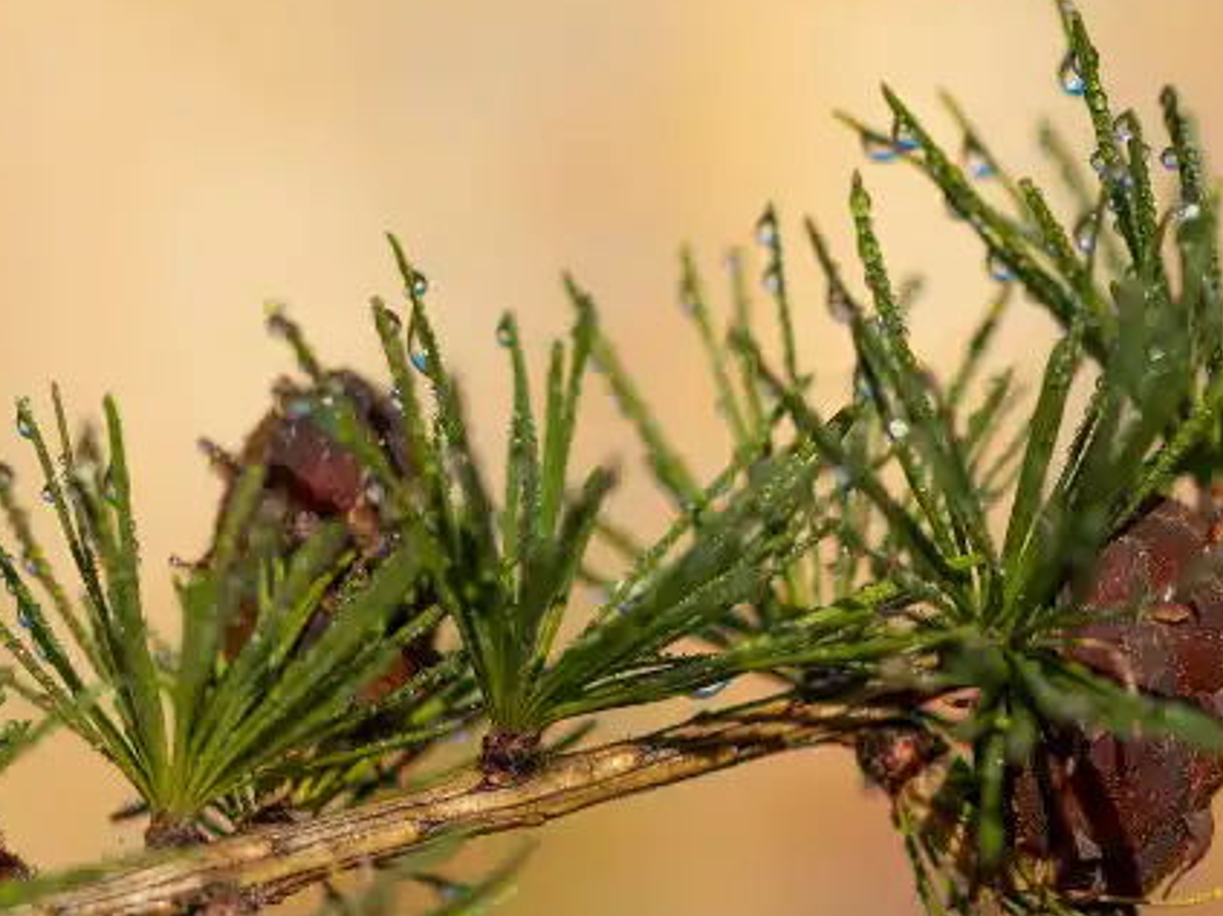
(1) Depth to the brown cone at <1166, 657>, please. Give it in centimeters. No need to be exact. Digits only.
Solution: 22
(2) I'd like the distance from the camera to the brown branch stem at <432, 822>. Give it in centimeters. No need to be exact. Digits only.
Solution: 22
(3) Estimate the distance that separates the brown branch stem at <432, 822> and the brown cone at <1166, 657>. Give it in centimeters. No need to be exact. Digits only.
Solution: 5
